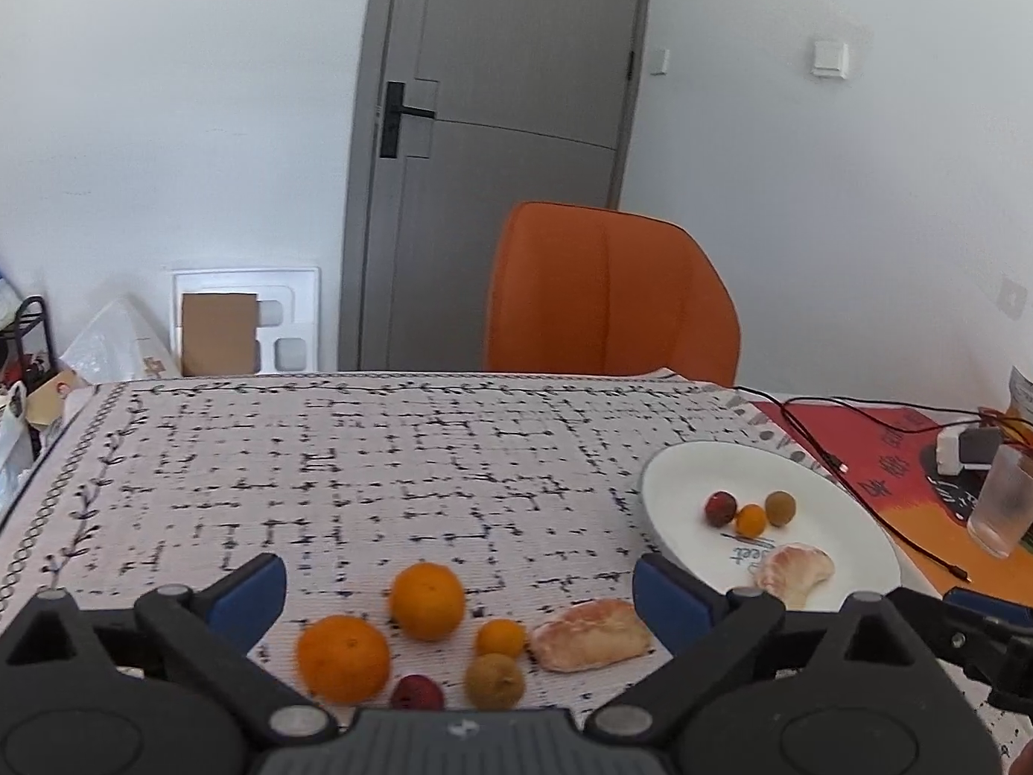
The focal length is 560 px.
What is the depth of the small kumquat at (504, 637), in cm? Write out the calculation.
Physical size ≈ 2.5 cm
Edge pixels: (475, 636), (527, 639)
Apparent size = √((527 − 475)² + (639 − 636)²) = 52 px
Depth = focal length × physical size ÷ apparent size = 560 × 2.5 ÷ 52 = 26.9 cm
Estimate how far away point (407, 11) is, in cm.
127.1
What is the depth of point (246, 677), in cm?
6.7
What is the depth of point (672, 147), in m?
1.40
